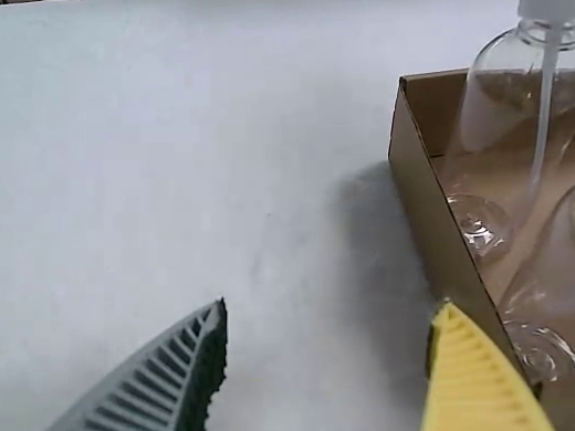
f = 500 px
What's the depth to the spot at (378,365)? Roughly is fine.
About 9 in.
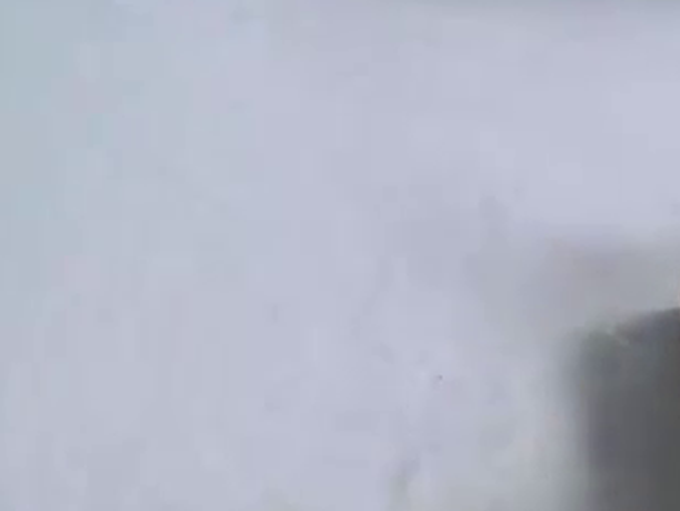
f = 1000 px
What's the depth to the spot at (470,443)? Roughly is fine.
About 10 in.
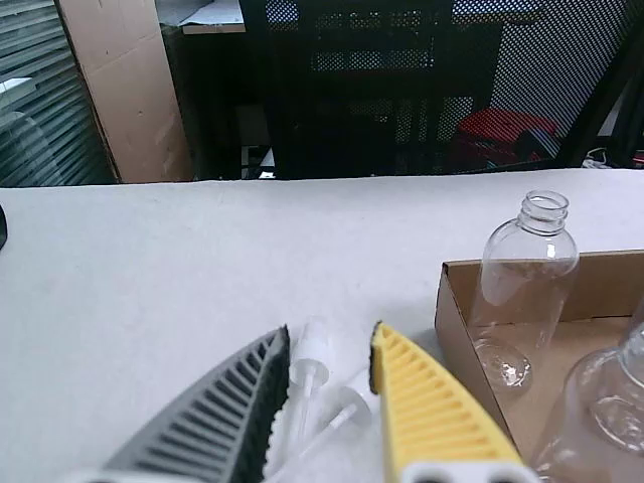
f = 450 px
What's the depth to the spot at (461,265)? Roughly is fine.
About 11 in.
